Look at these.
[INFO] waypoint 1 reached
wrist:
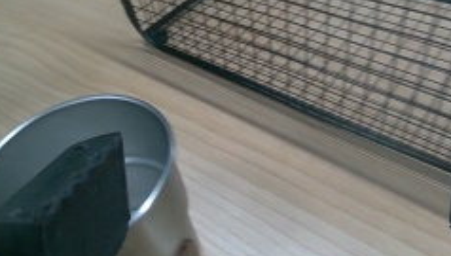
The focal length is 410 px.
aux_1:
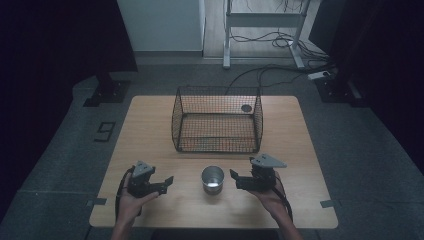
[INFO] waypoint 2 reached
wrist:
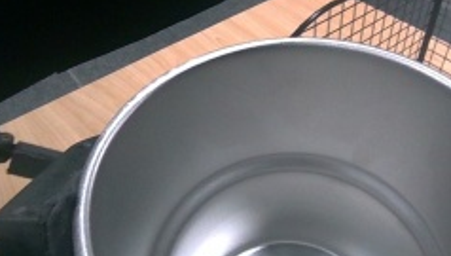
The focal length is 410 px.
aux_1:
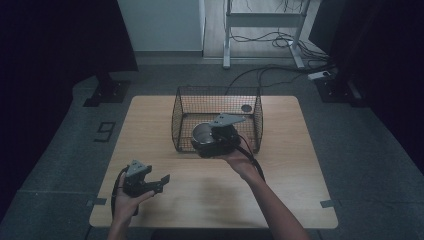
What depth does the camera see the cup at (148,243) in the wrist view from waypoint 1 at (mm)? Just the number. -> 154
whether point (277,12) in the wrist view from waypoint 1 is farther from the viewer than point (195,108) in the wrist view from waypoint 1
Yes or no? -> yes
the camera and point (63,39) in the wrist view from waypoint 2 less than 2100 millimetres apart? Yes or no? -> yes
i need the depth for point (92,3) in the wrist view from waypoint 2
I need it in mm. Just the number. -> 1279
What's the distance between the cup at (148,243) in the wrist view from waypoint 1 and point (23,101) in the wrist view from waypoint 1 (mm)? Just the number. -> 226
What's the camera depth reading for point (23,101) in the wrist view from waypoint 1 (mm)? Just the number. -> 330
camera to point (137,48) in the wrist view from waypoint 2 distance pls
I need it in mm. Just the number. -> 1489
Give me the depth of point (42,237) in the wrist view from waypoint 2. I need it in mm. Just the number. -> 65
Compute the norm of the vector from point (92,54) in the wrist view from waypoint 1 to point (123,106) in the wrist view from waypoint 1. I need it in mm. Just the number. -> 196
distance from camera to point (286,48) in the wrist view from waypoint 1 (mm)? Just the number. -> 325
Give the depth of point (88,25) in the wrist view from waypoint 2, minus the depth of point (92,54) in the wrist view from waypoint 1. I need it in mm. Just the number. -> 957
